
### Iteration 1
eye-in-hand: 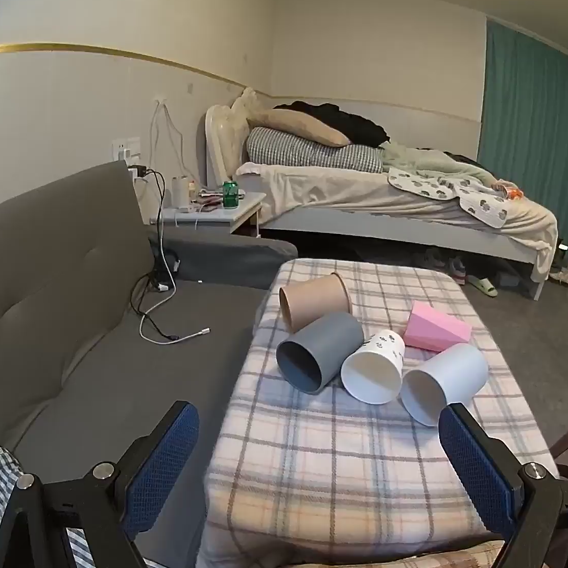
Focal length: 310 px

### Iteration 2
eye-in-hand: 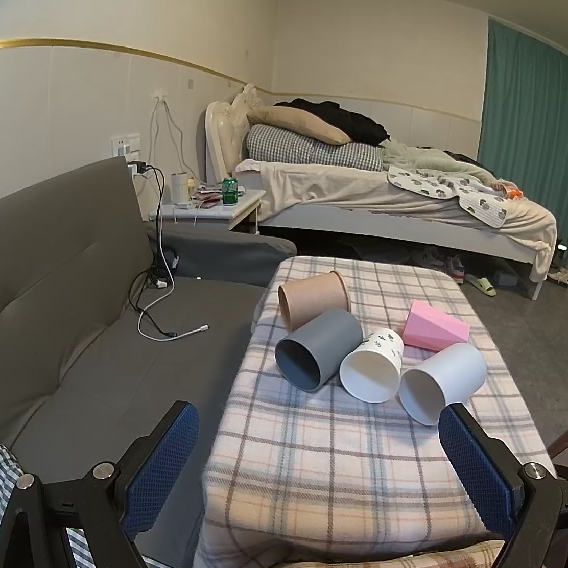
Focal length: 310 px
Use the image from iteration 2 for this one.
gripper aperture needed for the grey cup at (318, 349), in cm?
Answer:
Approx. 6.6 cm
